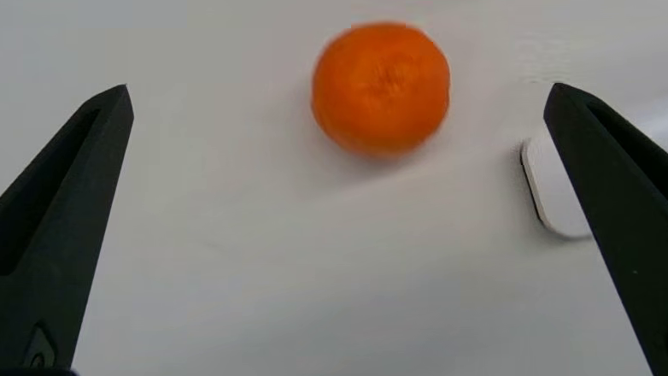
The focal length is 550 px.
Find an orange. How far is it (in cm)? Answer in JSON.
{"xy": [382, 88], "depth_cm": 26.1}
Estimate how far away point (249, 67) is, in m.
0.342
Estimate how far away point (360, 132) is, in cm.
26.7
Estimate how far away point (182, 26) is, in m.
0.349
